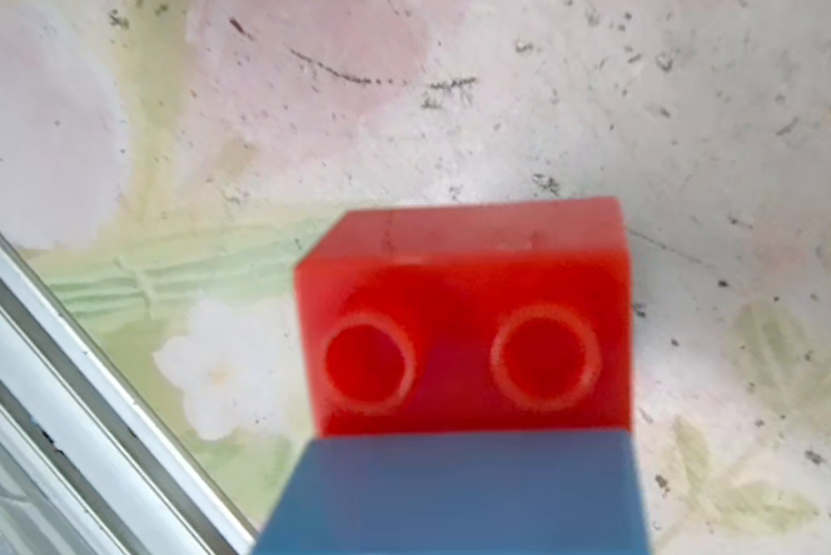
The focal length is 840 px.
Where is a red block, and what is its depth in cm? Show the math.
Pixel: (459, 306)
Endpoints: (300, 321), (629, 312)
Size in the image = sqrt((629 - 300)^2 + (321 - 312)^2) = 329 px
Actual size: about 3.6 cm
Distance = focal length * actual size / size in the image = 840 * 3.6 / 329 = 9.2 cm
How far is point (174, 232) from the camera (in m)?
0.234
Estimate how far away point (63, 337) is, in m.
0.261
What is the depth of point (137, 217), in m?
0.236
